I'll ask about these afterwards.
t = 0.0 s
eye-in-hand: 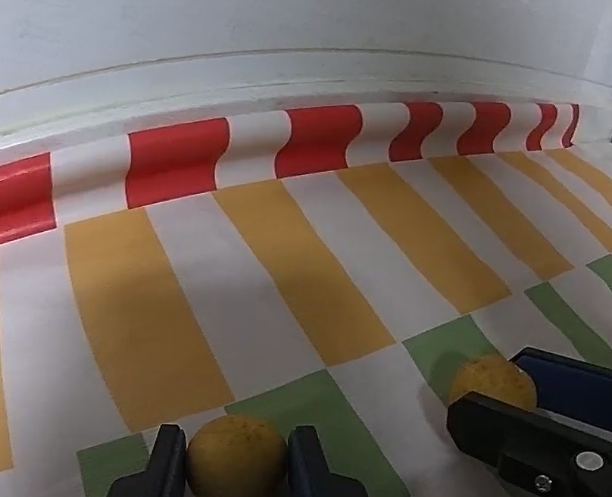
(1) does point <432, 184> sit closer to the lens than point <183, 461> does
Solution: no
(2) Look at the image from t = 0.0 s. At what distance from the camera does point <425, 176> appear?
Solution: 26.6cm
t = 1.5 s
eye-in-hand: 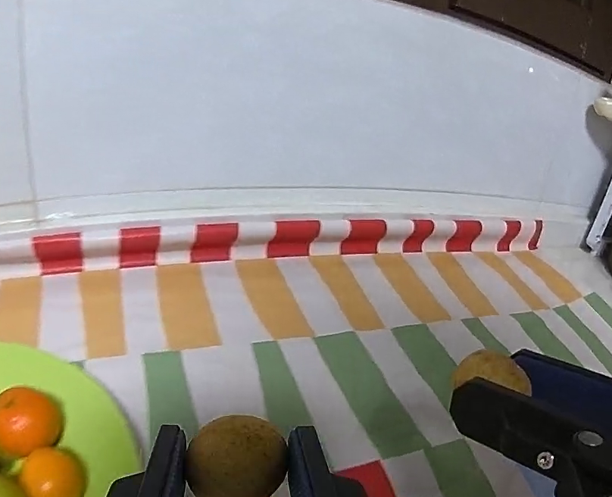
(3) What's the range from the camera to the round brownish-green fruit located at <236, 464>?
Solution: 10.0cm
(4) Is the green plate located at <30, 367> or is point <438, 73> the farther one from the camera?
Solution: point <438, 73>
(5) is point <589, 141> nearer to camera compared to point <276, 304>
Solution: no
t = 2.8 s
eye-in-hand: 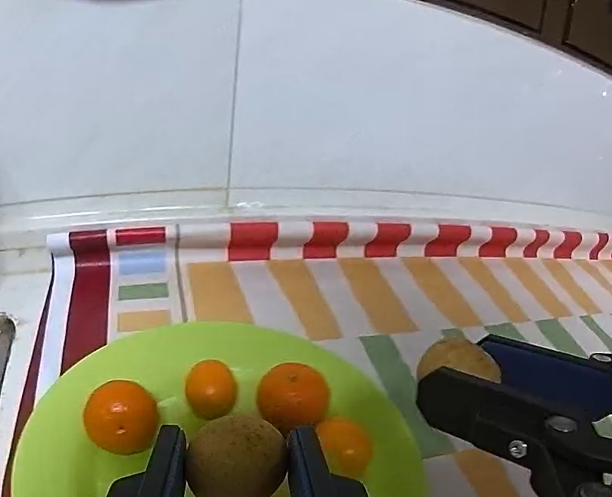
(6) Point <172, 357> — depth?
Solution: 27.9cm
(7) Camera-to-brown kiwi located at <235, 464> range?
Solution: 10.0cm
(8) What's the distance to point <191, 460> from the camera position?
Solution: 10.3cm
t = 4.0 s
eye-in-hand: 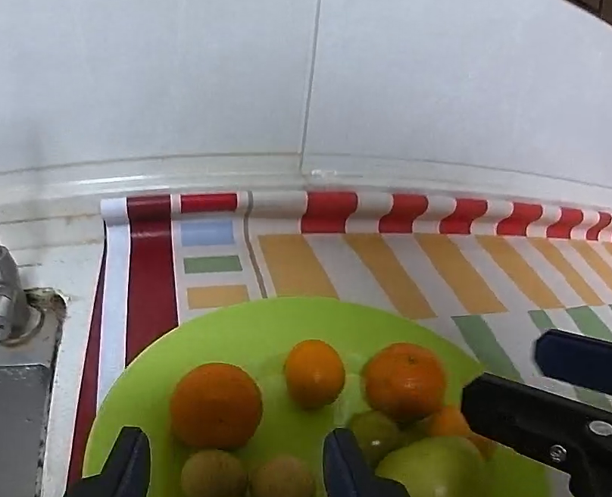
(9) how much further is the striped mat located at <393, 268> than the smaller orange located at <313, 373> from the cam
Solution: 14.1cm
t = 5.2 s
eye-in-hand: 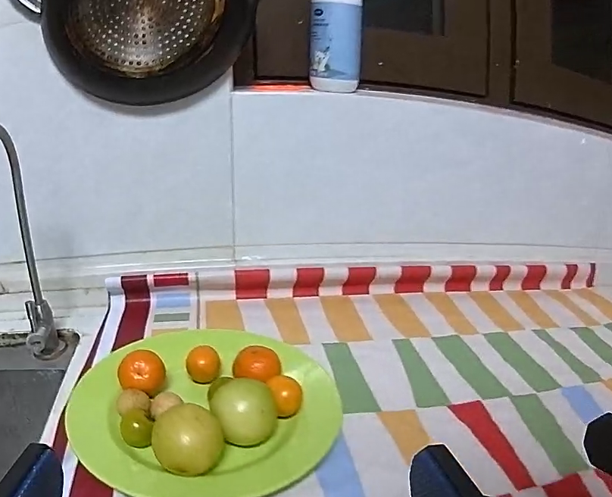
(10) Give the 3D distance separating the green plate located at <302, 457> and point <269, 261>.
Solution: 30.3cm
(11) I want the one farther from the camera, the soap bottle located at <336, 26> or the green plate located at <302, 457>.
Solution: the soap bottle
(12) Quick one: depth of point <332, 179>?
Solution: 55.7cm
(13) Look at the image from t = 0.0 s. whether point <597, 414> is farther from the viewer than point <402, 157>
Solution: no
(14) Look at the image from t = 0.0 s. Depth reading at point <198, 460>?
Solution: 10.1cm
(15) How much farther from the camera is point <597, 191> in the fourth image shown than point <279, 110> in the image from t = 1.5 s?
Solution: 9.5cm
